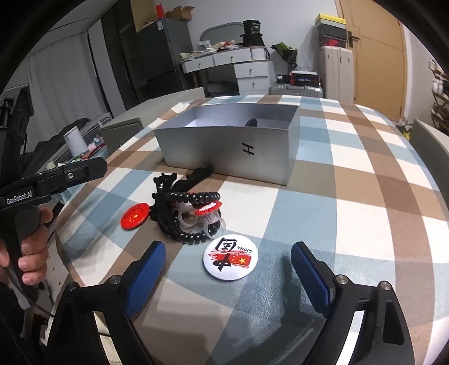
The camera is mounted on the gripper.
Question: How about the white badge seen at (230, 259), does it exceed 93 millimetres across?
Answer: No

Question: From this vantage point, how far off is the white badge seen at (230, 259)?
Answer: About 123 millimetres

